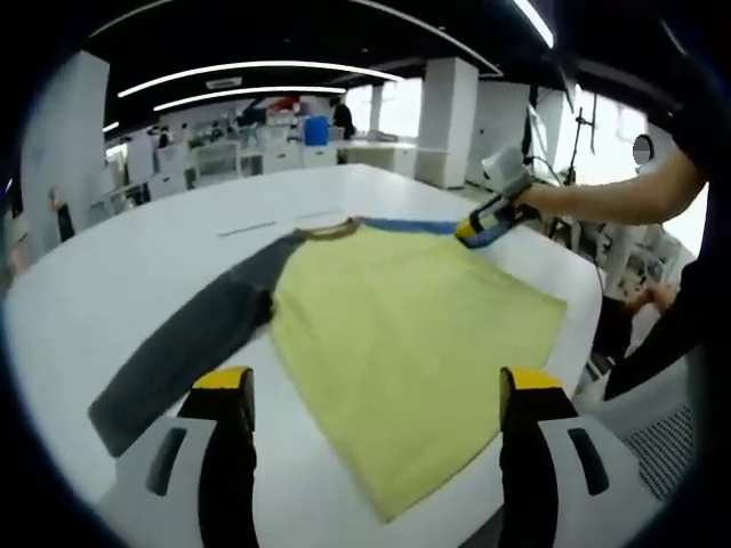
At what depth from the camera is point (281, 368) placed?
0.20m

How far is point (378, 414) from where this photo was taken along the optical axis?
171 millimetres

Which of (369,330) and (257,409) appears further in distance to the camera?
(369,330)

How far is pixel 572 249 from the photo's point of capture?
4.908 ft

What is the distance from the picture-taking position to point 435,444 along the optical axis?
14.8cm

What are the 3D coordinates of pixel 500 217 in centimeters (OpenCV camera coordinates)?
(20.7, -8.4, 35.7)

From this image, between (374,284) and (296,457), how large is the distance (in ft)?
0.75

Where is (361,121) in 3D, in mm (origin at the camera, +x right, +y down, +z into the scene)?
(-366, -3874, 5564)

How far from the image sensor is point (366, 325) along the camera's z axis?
25.6 cm

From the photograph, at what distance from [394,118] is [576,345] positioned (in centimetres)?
592.5

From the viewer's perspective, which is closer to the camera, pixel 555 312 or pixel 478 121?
pixel 555 312

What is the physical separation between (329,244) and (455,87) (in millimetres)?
4409

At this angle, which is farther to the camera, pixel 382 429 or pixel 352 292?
pixel 352 292

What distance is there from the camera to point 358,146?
262.6 centimetres

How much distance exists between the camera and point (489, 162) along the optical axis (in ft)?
1.08

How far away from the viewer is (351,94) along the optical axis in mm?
5570

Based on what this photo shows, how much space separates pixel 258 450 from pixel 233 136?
6.06 m

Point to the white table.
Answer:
(103,303)
